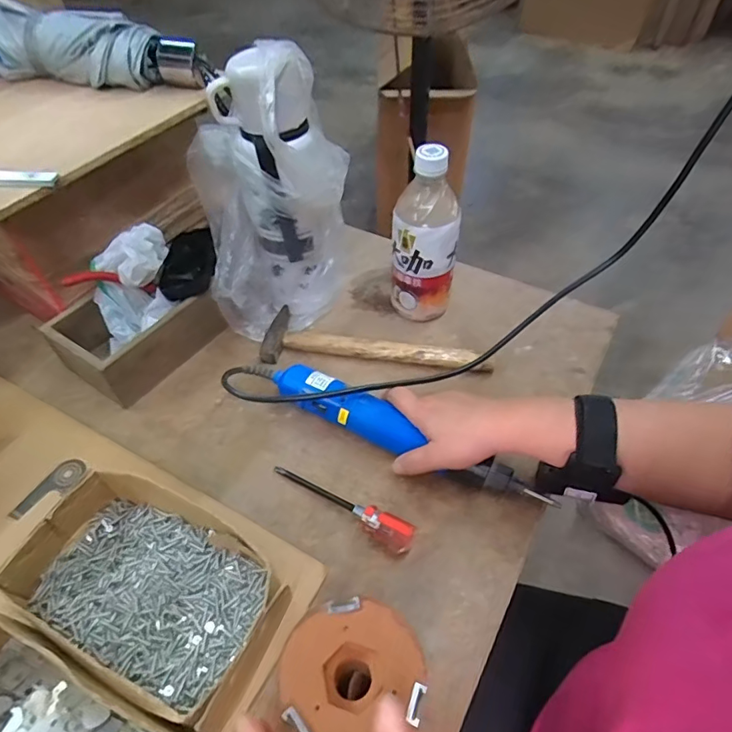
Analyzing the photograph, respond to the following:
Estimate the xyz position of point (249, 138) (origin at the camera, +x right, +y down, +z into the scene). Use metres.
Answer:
(-0.104, -0.203, 0.442)

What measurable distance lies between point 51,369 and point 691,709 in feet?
1.940

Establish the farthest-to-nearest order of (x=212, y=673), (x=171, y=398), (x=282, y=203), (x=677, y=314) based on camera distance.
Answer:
1. (x=677, y=314)
2. (x=171, y=398)
3. (x=282, y=203)
4. (x=212, y=673)

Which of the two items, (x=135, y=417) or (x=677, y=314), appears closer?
(x=135, y=417)

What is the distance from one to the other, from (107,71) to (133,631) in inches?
20.18

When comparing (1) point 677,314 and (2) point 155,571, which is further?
(1) point 677,314

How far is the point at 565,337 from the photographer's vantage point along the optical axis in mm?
548

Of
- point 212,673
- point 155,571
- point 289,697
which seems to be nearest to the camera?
point 289,697

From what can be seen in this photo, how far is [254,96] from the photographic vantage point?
405mm

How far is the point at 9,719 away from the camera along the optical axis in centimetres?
31.6

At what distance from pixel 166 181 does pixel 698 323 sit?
68.71 inches

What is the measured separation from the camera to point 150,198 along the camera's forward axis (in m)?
0.535

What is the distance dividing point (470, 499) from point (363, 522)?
9.7 cm

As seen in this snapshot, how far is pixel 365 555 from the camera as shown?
40.2cm

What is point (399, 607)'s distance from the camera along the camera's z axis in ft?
1.230

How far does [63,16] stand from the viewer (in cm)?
49.1

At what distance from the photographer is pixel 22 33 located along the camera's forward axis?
19.55 inches

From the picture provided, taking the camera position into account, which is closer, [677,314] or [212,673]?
[212,673]

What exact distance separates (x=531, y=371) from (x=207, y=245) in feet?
1.253

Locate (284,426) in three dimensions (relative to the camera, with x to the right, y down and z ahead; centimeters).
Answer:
(-7.9, 5.9, 48.1)

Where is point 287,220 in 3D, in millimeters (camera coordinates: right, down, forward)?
(-75, -140, 476)

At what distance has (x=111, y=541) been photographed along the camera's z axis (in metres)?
0.388

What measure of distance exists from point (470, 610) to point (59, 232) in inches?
19.61
